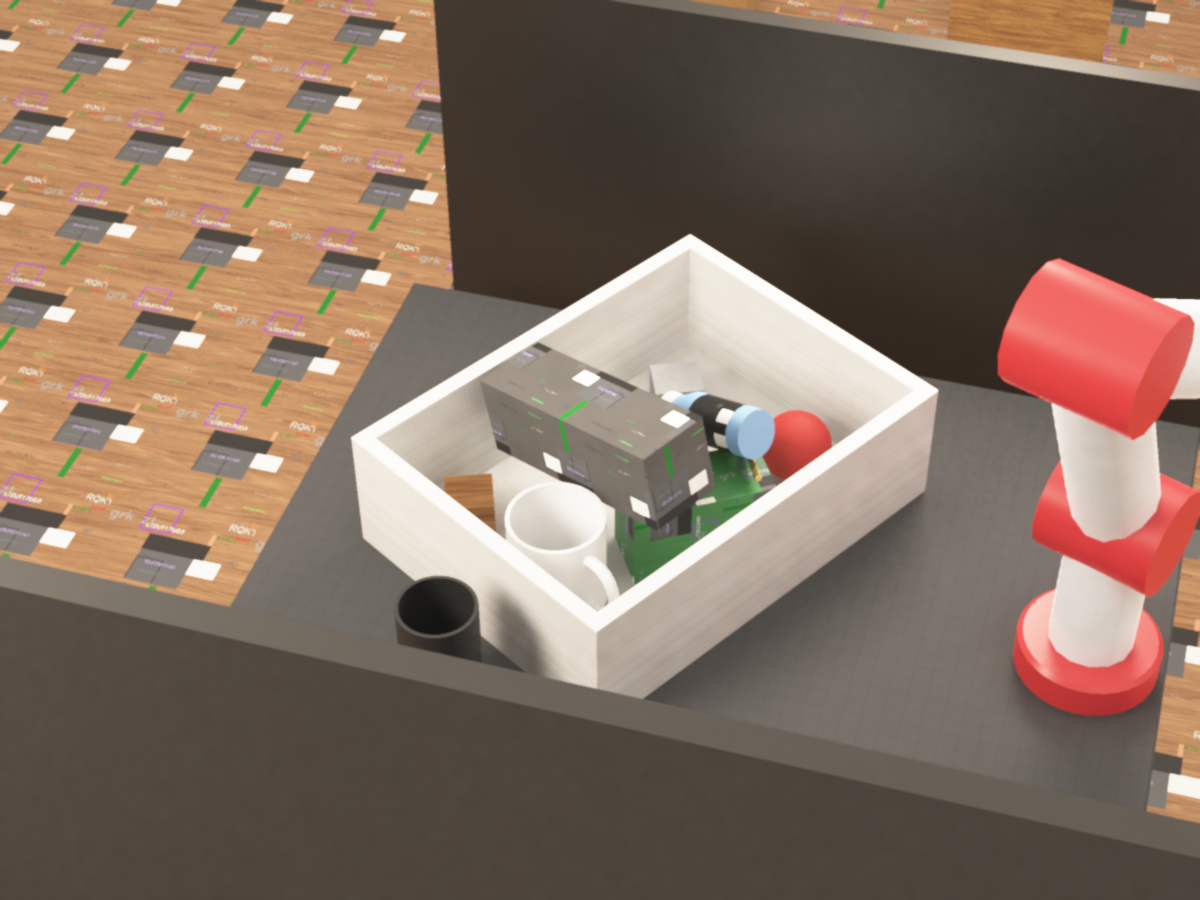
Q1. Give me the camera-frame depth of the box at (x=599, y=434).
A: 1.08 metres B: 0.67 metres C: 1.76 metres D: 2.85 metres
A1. C

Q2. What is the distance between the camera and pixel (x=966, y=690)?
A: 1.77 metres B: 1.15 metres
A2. A

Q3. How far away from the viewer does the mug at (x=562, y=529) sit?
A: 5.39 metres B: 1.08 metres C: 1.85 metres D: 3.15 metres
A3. C

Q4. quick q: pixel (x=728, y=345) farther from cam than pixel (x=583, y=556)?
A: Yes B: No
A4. A

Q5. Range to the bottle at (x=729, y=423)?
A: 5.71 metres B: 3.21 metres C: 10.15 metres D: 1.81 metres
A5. D

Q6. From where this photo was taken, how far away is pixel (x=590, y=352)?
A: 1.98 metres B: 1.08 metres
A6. A

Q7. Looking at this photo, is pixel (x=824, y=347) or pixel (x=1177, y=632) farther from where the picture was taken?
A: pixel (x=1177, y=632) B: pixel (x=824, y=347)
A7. A

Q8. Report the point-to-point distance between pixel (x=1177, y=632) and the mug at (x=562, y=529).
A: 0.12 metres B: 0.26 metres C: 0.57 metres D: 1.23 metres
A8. D

